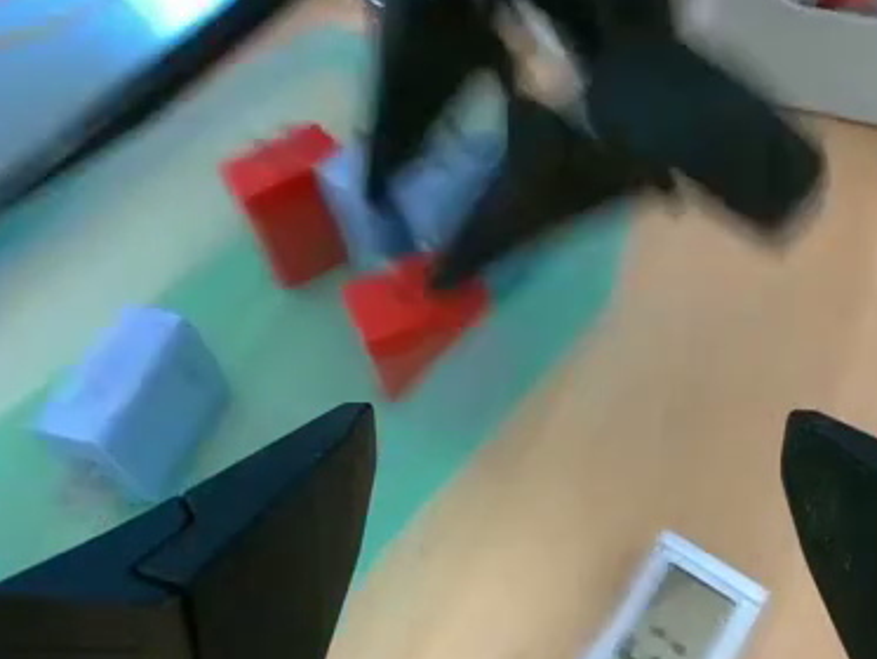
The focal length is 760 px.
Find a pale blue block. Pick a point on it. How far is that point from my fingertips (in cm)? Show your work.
Where the fingertips would meet: pixel (576, 439), depth ≈ 11.0 cm
Pale blue block: pixel (135, 408), depth ≈ 25.3 cm
Ahead = object depth - fingertip depth = 25.3 - 11.0 = 14.3 cm
Right of the fingertips ≈ -13.4 cm
Down from the fingertips ≈ 1.5 cm
Total distance = √(ahead² + right² + down²) = √(14.3² + (-13.4)² + 1.5²) = 19.7 cm
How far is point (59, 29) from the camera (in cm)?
231.0
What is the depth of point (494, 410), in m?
0.29
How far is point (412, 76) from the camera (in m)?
0.25
